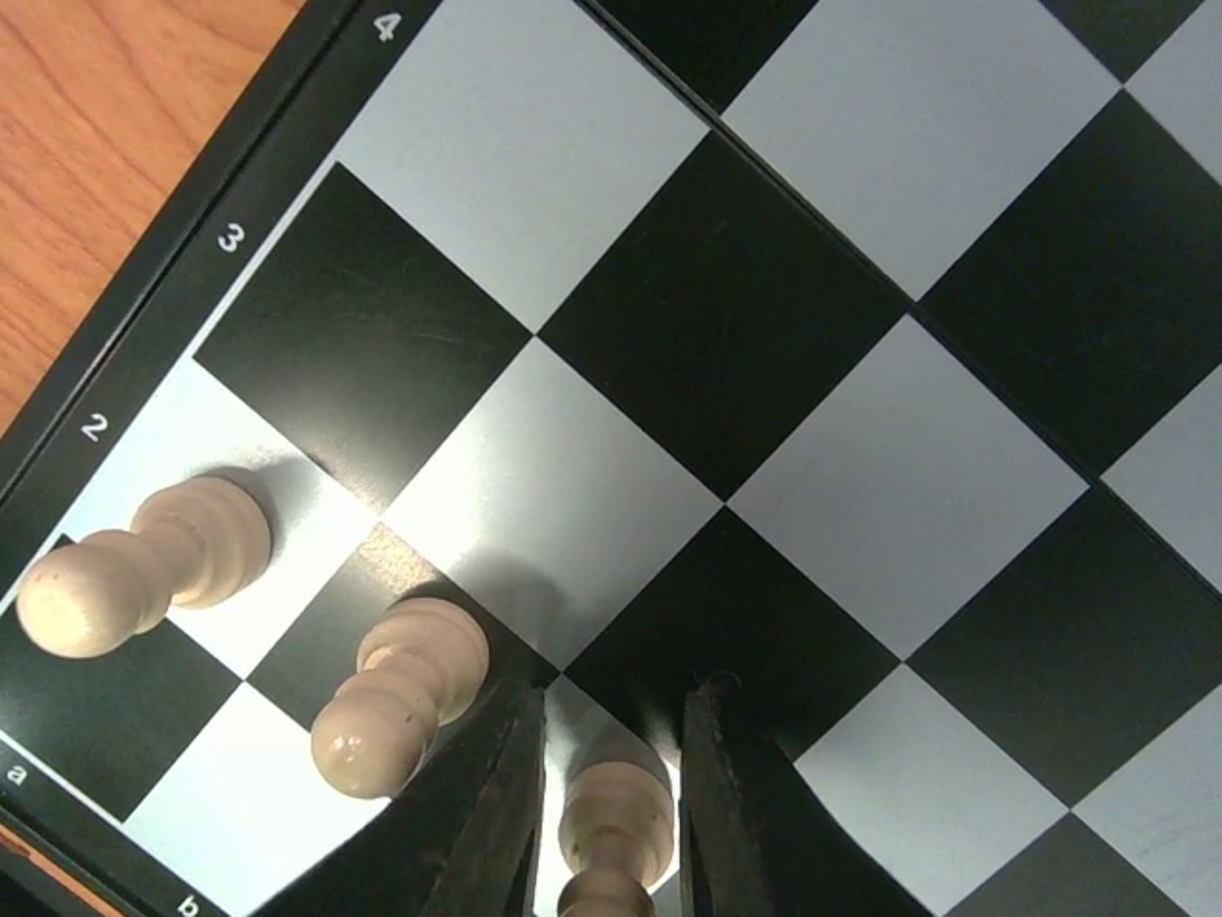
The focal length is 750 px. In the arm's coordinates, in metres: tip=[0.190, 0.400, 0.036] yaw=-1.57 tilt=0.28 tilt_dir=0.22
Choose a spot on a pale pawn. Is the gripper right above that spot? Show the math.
Pale pawn: pixel (613, 828)
Spot straight below the gripper: (622, 703)
Error right in the image ~ 0.000 m
Error up in the image ~ -0.011 m
Image right, in the arm's axes = (cos(yaw), sin(yaw)) = (cos(-1.57), sin(-1.57)) = (0.001, -1.000)
Image up, in the arm's axes = (-sin(yaw), cos(yaw)) = (1.000, 0.001)
Move = error right * image right + error up * image up = 0.000 * (0.001, -1.000) + (-0.011) * (1.000, 0.001) = (-0.011, 0.000) m
Goal = tip + move = (0.190, 0.400) + (-0.011, 0.000) = (0.179, 0.400) m
Distance to move = sqrt((-0.011)**2 + 0.000**2) = 0.011 m
Lined up (within 0.02 m)? 0.011 < 0.02, so yes
